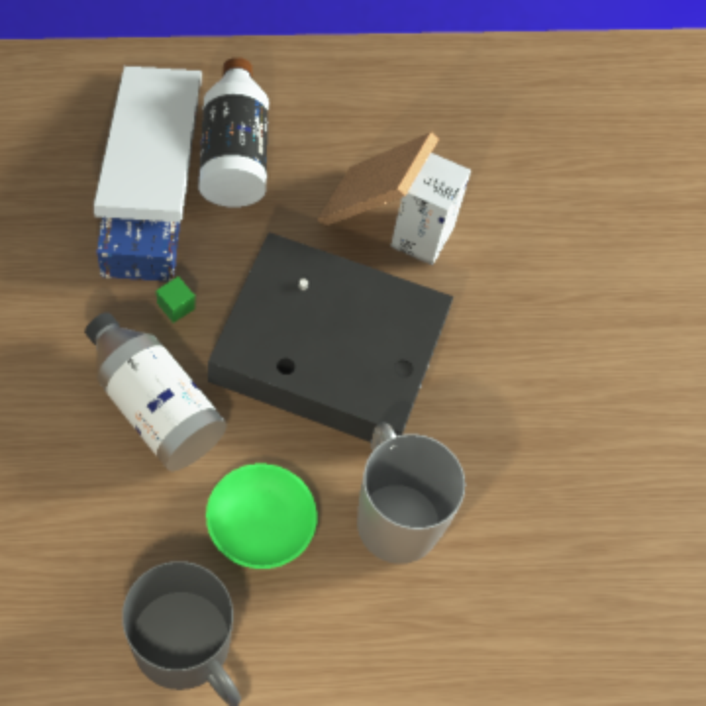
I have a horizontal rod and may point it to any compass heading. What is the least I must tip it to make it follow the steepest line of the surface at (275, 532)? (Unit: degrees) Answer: Roughly 1°
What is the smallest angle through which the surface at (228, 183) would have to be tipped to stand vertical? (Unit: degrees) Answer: Roughly 0°
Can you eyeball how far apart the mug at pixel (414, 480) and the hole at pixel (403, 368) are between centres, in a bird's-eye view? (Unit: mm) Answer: Roughly 132 millimeters
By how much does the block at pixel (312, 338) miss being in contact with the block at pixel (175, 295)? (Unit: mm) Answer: Roughly 41 millimeters
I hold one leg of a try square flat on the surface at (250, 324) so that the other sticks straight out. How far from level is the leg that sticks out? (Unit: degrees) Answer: Roughly 90°
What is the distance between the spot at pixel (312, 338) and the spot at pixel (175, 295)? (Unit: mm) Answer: Roughly 138 millimeters
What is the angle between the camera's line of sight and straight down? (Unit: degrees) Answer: Roughly 28°
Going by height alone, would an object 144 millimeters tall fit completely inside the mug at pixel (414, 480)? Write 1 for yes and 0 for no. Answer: 0
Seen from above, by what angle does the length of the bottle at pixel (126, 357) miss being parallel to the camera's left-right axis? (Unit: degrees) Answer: Roughly 50°
